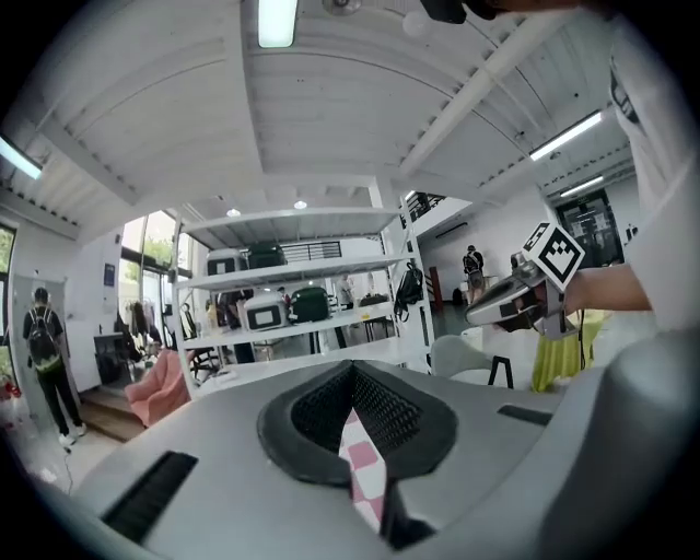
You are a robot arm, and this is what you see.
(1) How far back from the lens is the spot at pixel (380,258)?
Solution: 1.3 m
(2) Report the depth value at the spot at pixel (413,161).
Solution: 1.9 m
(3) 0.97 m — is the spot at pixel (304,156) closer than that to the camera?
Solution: No
